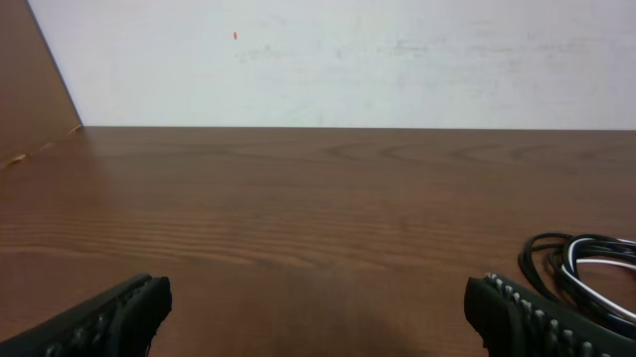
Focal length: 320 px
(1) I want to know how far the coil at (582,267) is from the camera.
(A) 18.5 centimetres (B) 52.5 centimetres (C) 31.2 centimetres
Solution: (C) 31.2 centimetres
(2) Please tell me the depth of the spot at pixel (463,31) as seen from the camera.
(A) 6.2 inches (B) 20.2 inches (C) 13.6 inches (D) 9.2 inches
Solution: (B) 20.2 inches
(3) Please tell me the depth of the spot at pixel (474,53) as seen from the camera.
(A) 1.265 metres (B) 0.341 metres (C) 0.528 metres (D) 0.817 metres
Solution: (C) 0.528 metres
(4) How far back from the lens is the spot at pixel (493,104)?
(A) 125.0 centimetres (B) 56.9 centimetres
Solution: (B) 56.9 centimetres
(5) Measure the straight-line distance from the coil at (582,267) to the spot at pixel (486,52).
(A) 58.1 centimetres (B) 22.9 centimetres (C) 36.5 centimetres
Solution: (C) 36.5 centimetres
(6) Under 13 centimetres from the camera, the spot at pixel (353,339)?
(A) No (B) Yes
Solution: (A) No
